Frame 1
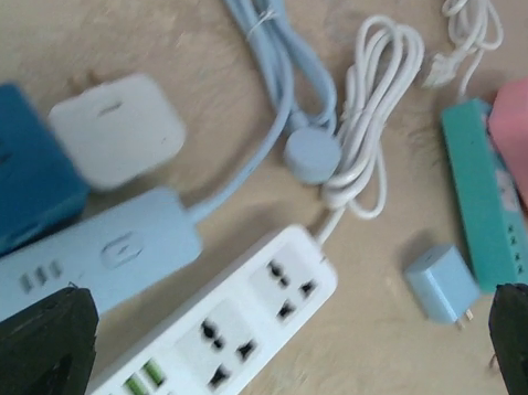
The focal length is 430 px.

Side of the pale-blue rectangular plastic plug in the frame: right.
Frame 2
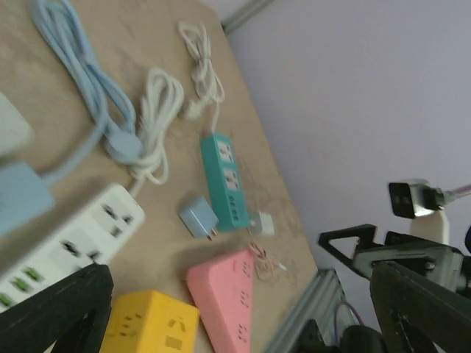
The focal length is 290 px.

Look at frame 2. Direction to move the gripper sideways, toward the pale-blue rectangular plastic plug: left.
